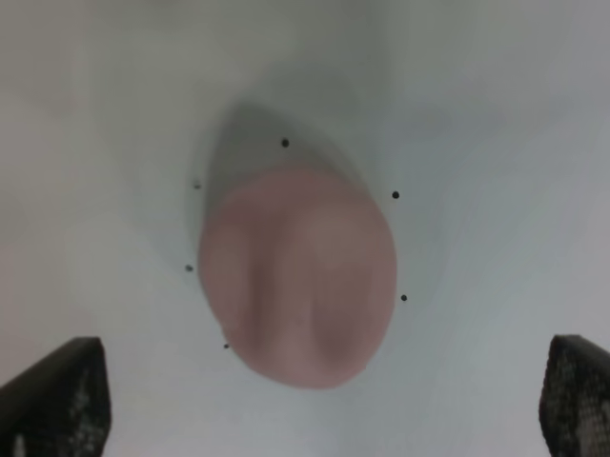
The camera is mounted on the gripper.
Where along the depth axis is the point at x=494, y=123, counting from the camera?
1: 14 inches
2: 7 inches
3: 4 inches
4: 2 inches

2

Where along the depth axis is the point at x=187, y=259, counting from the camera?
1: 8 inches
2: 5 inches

1

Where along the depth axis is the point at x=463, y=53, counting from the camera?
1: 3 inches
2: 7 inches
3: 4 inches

2

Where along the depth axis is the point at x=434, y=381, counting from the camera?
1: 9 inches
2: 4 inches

1

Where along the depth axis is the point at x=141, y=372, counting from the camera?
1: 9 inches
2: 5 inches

1

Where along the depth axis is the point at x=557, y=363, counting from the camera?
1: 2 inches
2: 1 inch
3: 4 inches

3

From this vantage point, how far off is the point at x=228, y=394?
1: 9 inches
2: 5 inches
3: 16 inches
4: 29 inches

1

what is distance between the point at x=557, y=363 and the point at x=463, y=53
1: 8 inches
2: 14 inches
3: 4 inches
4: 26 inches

3

